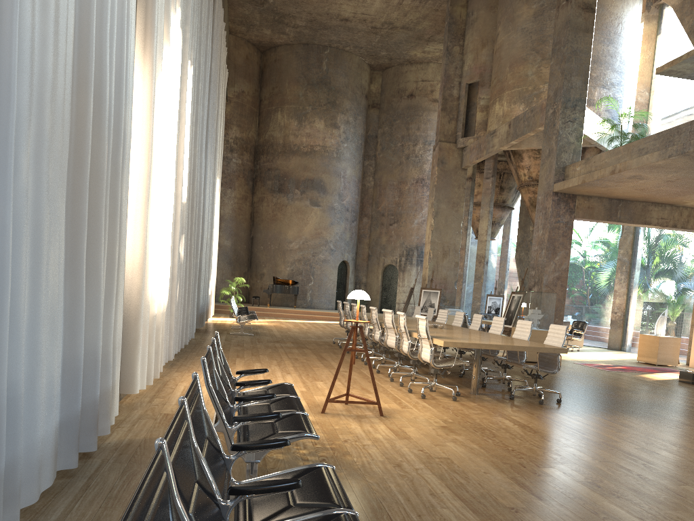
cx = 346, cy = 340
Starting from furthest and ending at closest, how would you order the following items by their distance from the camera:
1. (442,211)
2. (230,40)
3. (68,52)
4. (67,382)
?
(230,40) → (442,211) → (67,382) → (68,52)

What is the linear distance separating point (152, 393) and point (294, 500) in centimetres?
439

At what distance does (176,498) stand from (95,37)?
297 centimetres

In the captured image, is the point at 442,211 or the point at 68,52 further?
the point at 442,211

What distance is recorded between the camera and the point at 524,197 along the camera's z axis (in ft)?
61.1

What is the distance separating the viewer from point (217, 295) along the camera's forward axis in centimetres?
2590

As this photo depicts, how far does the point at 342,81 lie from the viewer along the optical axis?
84.8ft

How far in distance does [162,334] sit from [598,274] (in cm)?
3613

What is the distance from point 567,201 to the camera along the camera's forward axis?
13.7 metres

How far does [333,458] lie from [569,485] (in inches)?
67.9

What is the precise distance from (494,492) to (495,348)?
3373 mm

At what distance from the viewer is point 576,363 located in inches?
534

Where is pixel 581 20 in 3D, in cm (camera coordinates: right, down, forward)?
(524, -716, 1333)

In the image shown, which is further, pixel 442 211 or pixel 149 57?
pixel 442 211

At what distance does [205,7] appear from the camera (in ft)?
35.3

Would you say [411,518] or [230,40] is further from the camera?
[230,40]

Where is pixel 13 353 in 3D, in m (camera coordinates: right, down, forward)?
(-1.47, 0.05, 2.63)

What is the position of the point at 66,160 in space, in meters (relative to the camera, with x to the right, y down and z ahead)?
(-1.53, -0.99, 3.25)

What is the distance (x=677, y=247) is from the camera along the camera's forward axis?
1553 inches

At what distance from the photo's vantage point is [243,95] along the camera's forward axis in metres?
25.7

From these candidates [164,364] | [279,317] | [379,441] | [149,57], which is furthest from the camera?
[279,317]

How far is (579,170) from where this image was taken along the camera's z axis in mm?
13027

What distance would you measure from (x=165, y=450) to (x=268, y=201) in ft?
84.7
